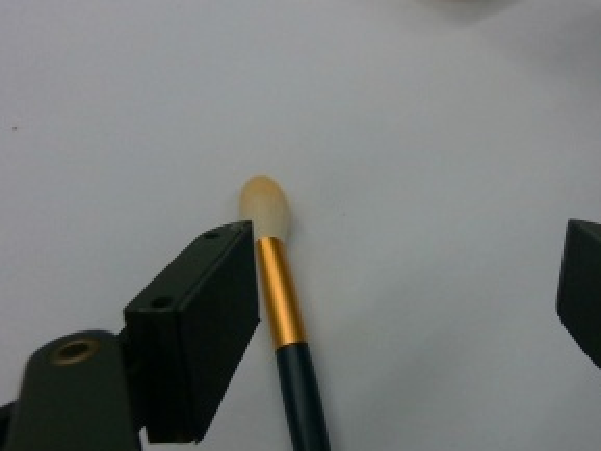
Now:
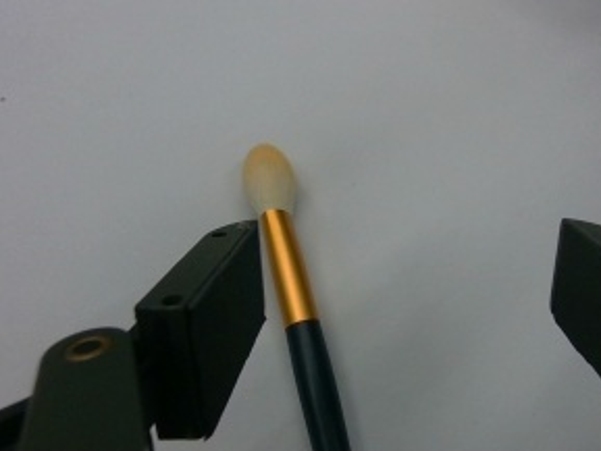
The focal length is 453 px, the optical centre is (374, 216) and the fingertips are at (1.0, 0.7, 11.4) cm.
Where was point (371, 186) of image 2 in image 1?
[362, 217]
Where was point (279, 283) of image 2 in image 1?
[271, 307]
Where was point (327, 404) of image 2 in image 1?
[314, 423]
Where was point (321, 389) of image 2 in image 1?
[308, 409]
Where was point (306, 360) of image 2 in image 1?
[294, 381]
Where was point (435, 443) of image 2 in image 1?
out of view
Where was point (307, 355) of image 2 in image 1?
[295, 376]
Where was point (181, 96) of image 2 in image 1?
[183, 128]
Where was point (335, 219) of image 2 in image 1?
[327, 247]
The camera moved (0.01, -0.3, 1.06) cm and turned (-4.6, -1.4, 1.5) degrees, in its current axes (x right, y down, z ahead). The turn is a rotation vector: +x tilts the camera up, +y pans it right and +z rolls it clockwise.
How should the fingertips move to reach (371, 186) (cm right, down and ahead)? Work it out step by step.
Match in image 1: (362, 217)
Lens distortion: small
Corrected for the turn = (362, 217) rotated by (4.6, 1.4, -1.5) degrees = (373, 181)
Parallax in y = 181 - 186 = -5 px, too small to triangulate
Depth by eye ≈ 19.8 cm
Right of the camera = (x - centre x) · depth / focal length = (371 - 374) · 19.8 / 453 = -0.1 cm
Down from the camera = (y - centre y) · depth / focal length = (186 - 216) · 19.8 / 453 = -1.3 cm
From the fingertips = (right, down, depth) - fingertips = (-0.1, -1.3, 19.8) - (1.0, 0.7, 11.4) = (-1.1, -2.0, 8.4) cm
If I closed now, would that point be between the fingertips? no
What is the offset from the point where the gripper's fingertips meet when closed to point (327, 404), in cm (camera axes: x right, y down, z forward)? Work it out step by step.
Match in image 1: (314, 423)
Lens distortion: small
Corrected for the turn = (314, 423) rotated by (4.6, 1.4, -1.5) degrees = (332, 381)
Parallax in y = 381 - 404 = -23 px
Pixels from centre = 381 - 216 = 165 px
Depth = (focal length · move down - pixels from centre · move ahead) / parallax = (453 · (-0.3) - 165 · 1.06) / (-23) = (-135.9 - 174.9) / (-23) = -310.8 / (-23) = 13.5 cm
Right of the camera = (x - centre x) · depth / focal length = (327 - 374) · 13.5 / 453 = -1.4 cm
Down from the camera = (y - centre y) · depth / focal length = (404 - 216) · 13.5 / 453 = 5.6 cm
From the fingertips = (right, down, depth) - fingertips = (-1.4, 5.6, 13.5) - (1.0, 0.7, 11.4) = (-2.4, 4.9, 2.1) cm
If I closed now, would that point be between the fingertips? no
